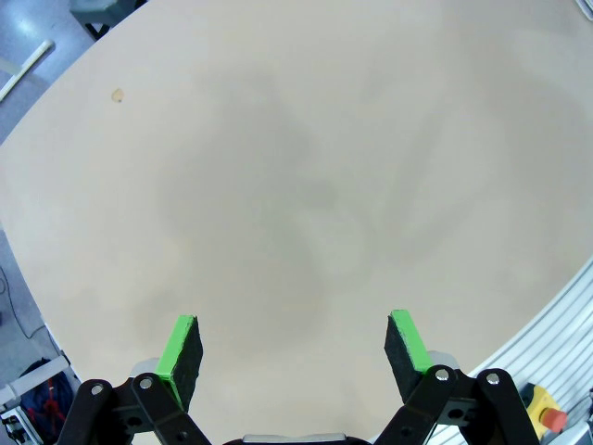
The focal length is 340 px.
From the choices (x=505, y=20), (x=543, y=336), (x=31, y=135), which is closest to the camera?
(x=505, y=20)

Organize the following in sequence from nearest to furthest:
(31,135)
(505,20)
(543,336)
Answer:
(505,20) → (31,135) → (543,336)

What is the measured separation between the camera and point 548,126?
1.030 feet

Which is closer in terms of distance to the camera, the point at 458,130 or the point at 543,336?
the point at 458,130

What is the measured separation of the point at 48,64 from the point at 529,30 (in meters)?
1.88

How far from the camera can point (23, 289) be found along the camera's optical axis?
4.127 ft

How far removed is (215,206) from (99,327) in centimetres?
20.5

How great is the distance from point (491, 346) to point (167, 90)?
463 mm

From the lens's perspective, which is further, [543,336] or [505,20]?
[543,336]

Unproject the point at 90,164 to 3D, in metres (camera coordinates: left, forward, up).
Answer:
(0.238, 0.337, 0.074)

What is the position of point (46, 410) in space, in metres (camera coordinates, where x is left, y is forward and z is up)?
(1.161, 1.091, -0.849)

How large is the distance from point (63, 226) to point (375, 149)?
1.209ft

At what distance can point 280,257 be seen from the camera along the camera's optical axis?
1.082 feet

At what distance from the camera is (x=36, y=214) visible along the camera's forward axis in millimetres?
342

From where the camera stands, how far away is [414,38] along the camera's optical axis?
320 mm

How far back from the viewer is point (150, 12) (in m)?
0.33

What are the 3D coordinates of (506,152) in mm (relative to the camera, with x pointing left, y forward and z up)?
(-235, 318, 85)

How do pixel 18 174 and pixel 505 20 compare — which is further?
pixel 18 174

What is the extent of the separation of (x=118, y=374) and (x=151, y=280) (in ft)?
0.43

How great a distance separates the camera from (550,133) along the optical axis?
0.31 metres

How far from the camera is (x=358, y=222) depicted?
326mm

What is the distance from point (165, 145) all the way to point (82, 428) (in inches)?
12.28

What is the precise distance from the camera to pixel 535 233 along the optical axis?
0.32m
